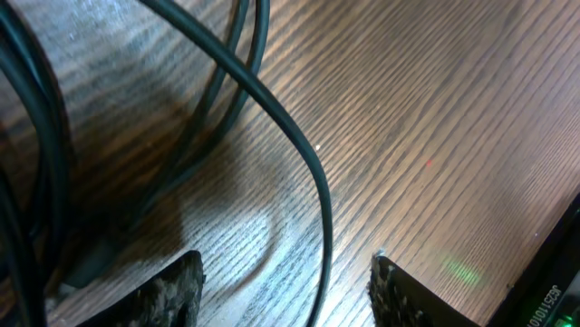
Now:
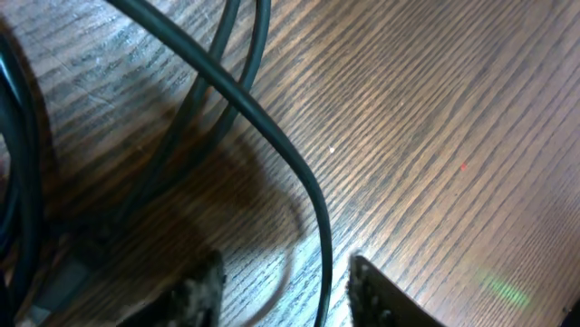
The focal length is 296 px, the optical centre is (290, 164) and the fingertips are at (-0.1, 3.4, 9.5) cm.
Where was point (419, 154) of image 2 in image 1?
[391, 152]
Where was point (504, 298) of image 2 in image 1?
[459, 276]
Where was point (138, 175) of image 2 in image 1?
[147, 169]
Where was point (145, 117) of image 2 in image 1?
[154, 117]
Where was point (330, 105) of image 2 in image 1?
[317, 108]
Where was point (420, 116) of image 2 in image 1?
[393, 118]
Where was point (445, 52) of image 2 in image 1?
[416, 62]
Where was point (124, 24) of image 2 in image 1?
[138, 31]
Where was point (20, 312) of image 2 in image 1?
[47, 288]
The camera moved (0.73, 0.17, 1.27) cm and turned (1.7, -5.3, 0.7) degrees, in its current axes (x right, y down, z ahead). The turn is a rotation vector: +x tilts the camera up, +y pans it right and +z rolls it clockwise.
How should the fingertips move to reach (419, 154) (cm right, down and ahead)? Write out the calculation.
Match in image 1: (391, 152)
Lens distortion: small
With the camera's turn undone = (391, 152) rotated by (-1.7, 5.3, -0.7) degrees = (422, 159)
Disparity in y = 159 - 154 = 5 px, too small to triangulate
Depth ≈ 12.6 cm
Right of the camera = (x - centre x) * depth / focal length = (419 - 290) * 12.6 / 296 = 5.5 cm
Down from the camera = (y - centre y) * depth / focal length = (154 - 164) * 12.6 / 296 = -0.4 cm
Offset = (right, down, depth) - fingertips = (5.5, -0.4, 12.6) - (-0.1, 3.4, 9.5) = (5.6, -3.8, 3.1) cm
Would closing now pinch that exact spot? no
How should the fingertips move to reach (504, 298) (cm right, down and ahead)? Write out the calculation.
Match in image 1: (459, 276)
Lens distortion: small
With the camera's turn undone = (459, 276) rotated by (-1.7, 5.3, -0.7) degrees = (501, 291)
Disparity in y = 291 - 298 = -7 px, too small to triangulate
Depth ≈ 17.3 cm
Right of the camera ≈ 12.7 cm
Down from the camera ≈ 7.9 cm
Offset = (right, down, depth) - fingertips = (12.7, 7.9, 17.3) - (-0.1, 3.4, 9.5) = (12.8, 4.5, 7.8) cm
Would closing now pinch that exact spot? no
